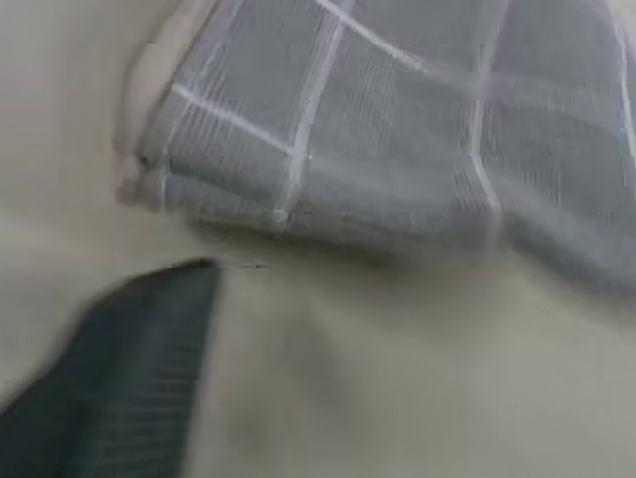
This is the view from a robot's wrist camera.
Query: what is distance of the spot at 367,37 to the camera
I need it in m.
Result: 0.140 meters
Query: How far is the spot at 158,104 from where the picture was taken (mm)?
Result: 117 millimeters
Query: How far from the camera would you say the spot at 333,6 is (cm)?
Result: 14.1 centimeters
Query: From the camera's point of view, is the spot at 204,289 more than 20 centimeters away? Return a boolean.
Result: false
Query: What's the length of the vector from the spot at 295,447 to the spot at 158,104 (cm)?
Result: 6.0 centimeters
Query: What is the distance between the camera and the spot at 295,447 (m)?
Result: 0.113 meters
